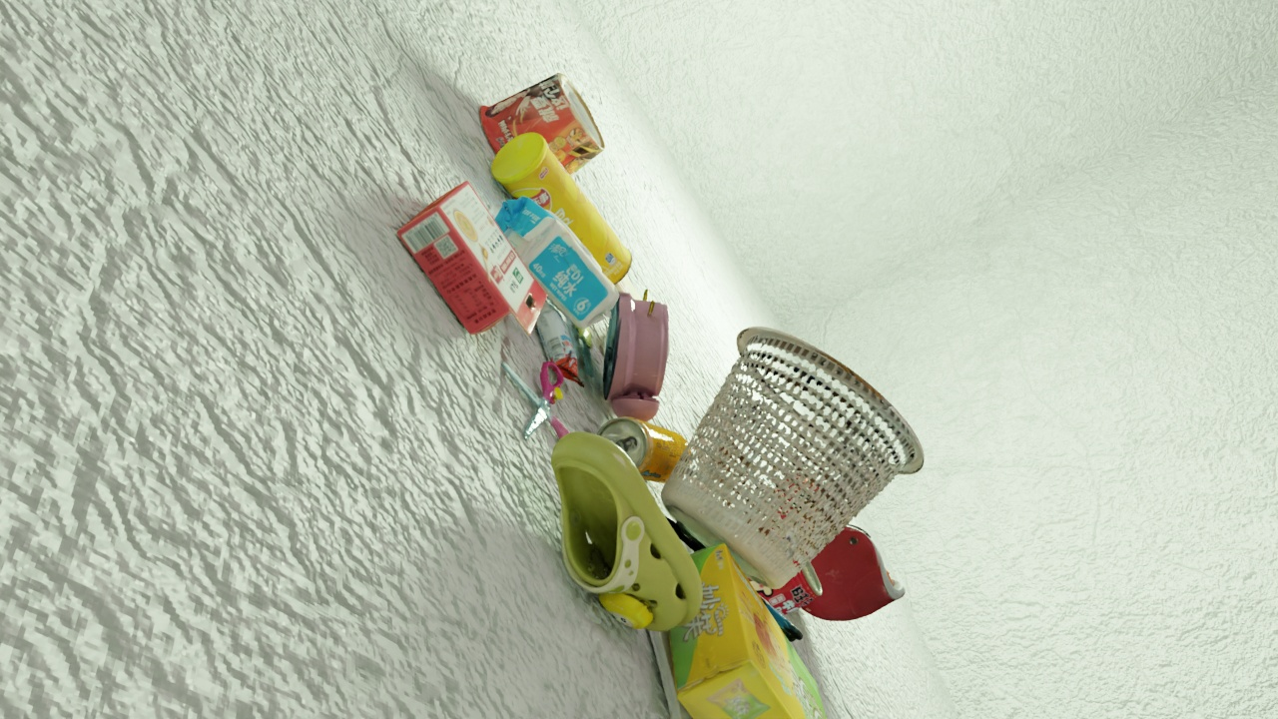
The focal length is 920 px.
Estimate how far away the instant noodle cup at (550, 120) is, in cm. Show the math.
Edges: (492, 149), (588, 108)
Real span parallel to the image plane ≈ 13.0 cm
Apparent span = √((588 - 492)² + (149 - 108)²) = 104 px
Distance from the camera = focal length × real span / apparent span = 920 × 13.0 / 104 = 115.0 cm
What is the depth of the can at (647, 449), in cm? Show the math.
Edges: (601, 425), (675, 464)
Real span parallel to the image plane ≈ 8.5 cm
Apparent span = √((675 - 601)² + (464 - 425)²) = 84 px
Distance from the camera = focal length × real span / apparent span = 920 × 8.5 / 84 = 93.1 cm
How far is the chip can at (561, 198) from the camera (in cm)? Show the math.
Edges: (506, 145), (627, 273)
Real span parallel to the image plane ≈ 21.2 cm
Apparent span = √((627 - 506)² + (273 - 145)²) = 176 px
Distance from the camera = focal length × real span / apparent span = 920 × 21.2 / 176 = 110.8 cm
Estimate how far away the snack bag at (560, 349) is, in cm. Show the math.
Edges: (546, 302), (575, 382)
Real span parallel to the image plane ≈ 8.4 cm
Apparent span = √((575 - 546)² + (382 - 302)²) = 85 px
Distance from the camera = focal length × real span / apparent span = 920 × 8.4 / 85 = 90.9 cm
